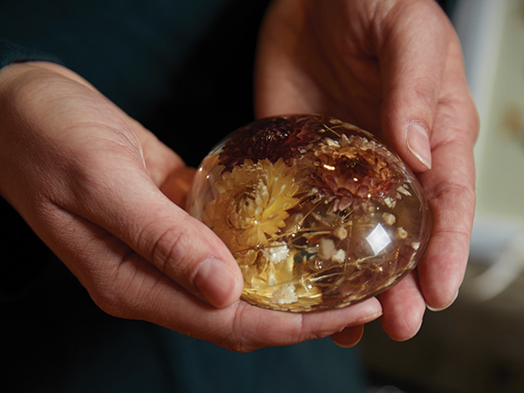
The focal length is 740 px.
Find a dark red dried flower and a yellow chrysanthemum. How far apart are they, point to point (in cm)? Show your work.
Dark red dried flower: pixel (271, 140), depth ≈ 28.3 cm
Yellow chrysanthemum: pixel (252, 203), depth ≈ 26.6 cm
Gap across the image ≈ 2.5 cm
Depth gap = 28.3 - 26.6 = 1.7 cm
Total distance = sqrt(gap across the image^2 + depth gap^2) = sqrt(2.5^2 + 1.7^2) = 3.0 cm
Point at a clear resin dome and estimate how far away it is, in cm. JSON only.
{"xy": [311, 211], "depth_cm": 26.2}
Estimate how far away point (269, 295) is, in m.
0.267
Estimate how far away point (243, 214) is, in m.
0.266
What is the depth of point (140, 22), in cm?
35.5
